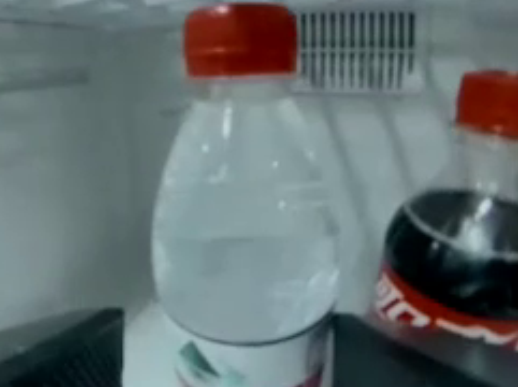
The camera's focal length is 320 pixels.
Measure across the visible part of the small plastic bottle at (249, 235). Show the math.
Actual span ≈ 5.4 cm
Endpoints: (153, 235), (336, 235)
Span in pixels = 336 - 153 = 183 px
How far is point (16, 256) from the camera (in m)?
0.171
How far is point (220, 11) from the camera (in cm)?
7.4
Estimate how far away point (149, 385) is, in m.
0.162
